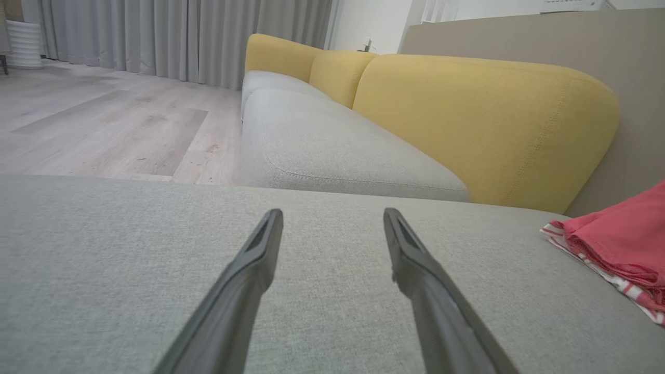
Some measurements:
Input: Compared with the wooden floor at column 104, row 124, is the yellow backrest at column 483, row 124 farther from the camera? Reply YES or NO.
Output: NO
Input: Give me the range from the camera to the point at column 597, row 59.
Output: 69.0 centimetres
Input: Compare the depth of the point at column 305, row 205 and the point at column 282, row 32; which is closer to the camera?
Output: The point at column 305, row 205
Input: Camera distance of the point at column 104, row 92?
Output: 181.4 centimetres
